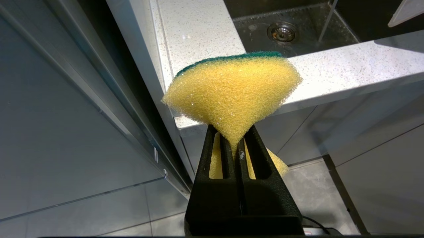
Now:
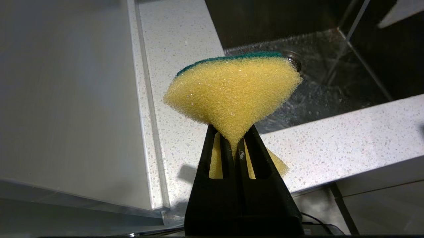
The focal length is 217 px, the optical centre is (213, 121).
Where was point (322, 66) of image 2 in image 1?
[313, 34]
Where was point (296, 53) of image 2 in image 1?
[291, 24]
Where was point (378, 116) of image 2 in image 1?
[355, 51]
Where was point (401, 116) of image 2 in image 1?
[375, 51]
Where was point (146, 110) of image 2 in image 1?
[161, 39]
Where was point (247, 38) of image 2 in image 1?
[245, 9]
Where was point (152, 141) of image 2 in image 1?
[168, 60]
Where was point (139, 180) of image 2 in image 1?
[160, 76]
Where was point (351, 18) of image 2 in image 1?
out of view
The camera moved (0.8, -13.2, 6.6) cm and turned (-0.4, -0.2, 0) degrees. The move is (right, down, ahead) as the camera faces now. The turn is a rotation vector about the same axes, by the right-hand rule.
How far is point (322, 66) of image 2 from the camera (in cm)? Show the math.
Same point in image 1: (313, 34)
Lens distortion: small
With the camera's turn undone = (313, 34) rotated by (0.4, 0.2, 0) degrees = (314, 32)
Parallax in y = 32 - 66 = -34 px
Pixels from centre = 32 - 121 = -89 px
Depth = (focal length · move down - pixels from centre · move ahead) / parallax = (217 · (-13.2) - (-89) · 6.6) / (-34) = (-2864.4 - (-587.4)) / (-34) = -2277 / (-34) = 67.0 cm
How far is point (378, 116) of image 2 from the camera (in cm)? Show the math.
Same point in image 1: (355, 51)
Lens distortion: small
With the camera's turn undone = (355, 51) rotated by (0.4, 0.2, 0) degrees = (356, 49)
Parallax in y = 49 - 116 = -67 px
Pixels from centre = 49 - 121 = -72 px
Depth = (focal length · move down - pixels from centre · move ahead) / parallax = (217 · (-13.2) - (-72) · 6.6) / (-67) = (-2864.4 - (-475.2)) / (-67) = -2389.2 / (-67) = 35.7 cm
